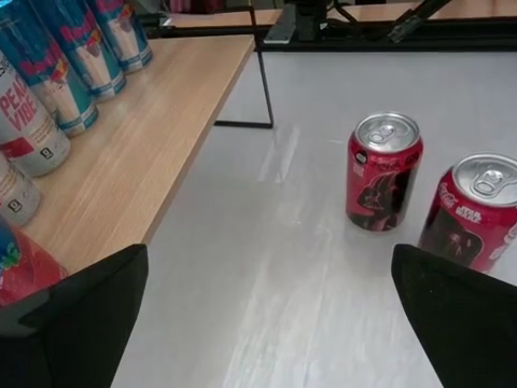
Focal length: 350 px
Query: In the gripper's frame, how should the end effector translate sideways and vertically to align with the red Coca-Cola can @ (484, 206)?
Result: right by 17.0 centimeters and down by 3.6 centimeters
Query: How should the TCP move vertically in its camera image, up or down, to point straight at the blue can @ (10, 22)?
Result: up
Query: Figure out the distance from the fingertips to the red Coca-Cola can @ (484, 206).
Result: around 22.2 centimeters
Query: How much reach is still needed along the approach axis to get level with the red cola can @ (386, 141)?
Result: around 20.3 centimeters
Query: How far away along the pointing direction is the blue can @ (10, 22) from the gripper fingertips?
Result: around 21.1 centimeters
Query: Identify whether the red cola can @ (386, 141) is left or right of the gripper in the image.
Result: right
